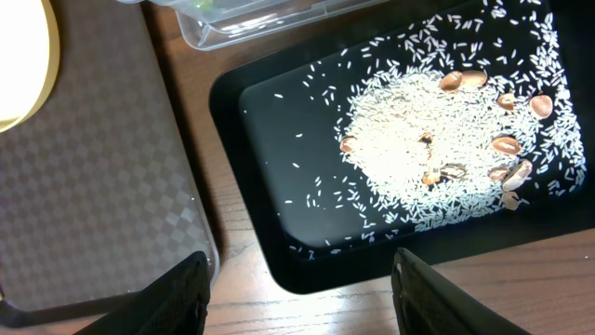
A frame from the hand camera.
Operator: How much is the distance from pixel column 482, row 235 to pixel column 426, row 219 in inches? Answer in JSON.
Robot: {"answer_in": 1.7}
Operator: How much is the distance from pixel column 145, row 259 to pixel column 149, row 103 in inches? Answer in JSON.
Robot: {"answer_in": 6.2}
Operator: How much is the distance from pixel column 445, row 130 to pixel column 109, row 166 in inches? Answer in JSON.
Robot: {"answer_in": 12.2}
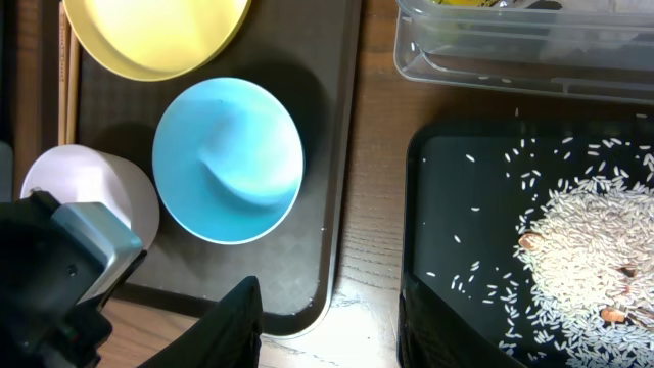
Operator: How much is the distance from pixel column 108, row 108 to pixel column 494, row 38 in inches? Answer in JSON.
Robot: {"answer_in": 12.9}
Operator: How much is the distance from pixel column 417, row 139 to pixel column 112, row 100 in inches? Answer in JSON.
Robot: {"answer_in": 11.0}
Operator: How much is the distance from pixel column 75, row 164 to pixel column 83, row 179 in inches? Answer in JSON.
Robot: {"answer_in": 0.7}
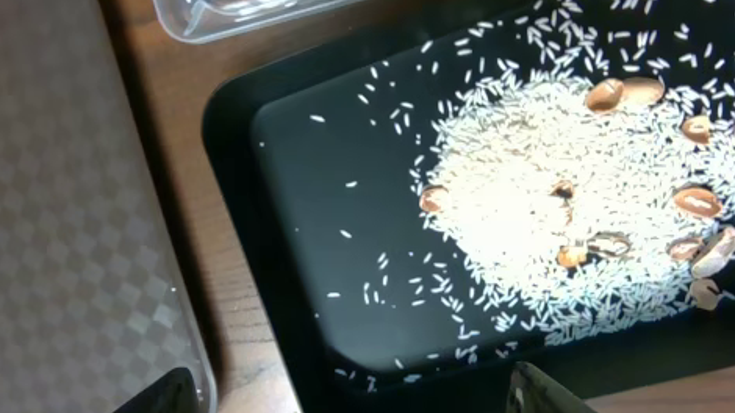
Operator: How much is the distance from pixel column 641, row 182 to pixel column 448, row 294 in inches? Answer in JSON.
Robot: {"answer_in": 4.2}
Operator: How much is the distance from pixel column 243, row 262 to pixel column 190, row 387 in inches? Answer in JSON.
Robot: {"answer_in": 7.5}
Operator: How much is the distance from pixel column 679, row 150 to pixel column 113, row 213 in inches? Answer in JSON.
Robot: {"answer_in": 11.6}
